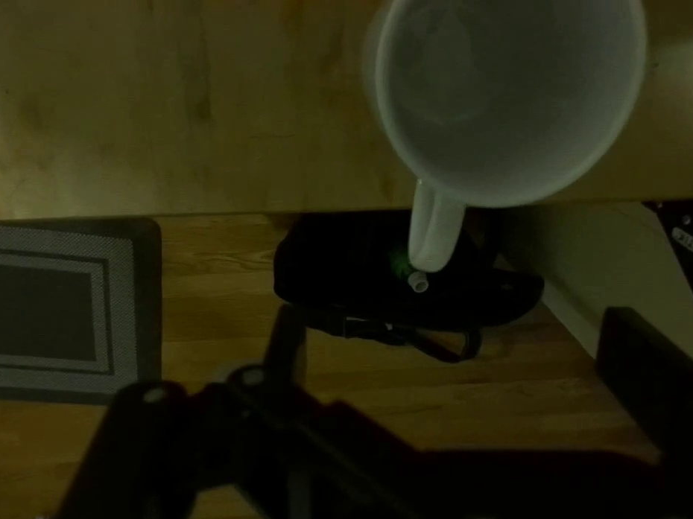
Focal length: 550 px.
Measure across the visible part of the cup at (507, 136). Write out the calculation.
Real size ≈ 7.3 cm
Edges: (387, 136), (618, 136)
Size in the image = 618 − 387 = 231 px
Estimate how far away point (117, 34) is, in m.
0.24
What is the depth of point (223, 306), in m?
1.22
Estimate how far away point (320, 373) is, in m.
1.31
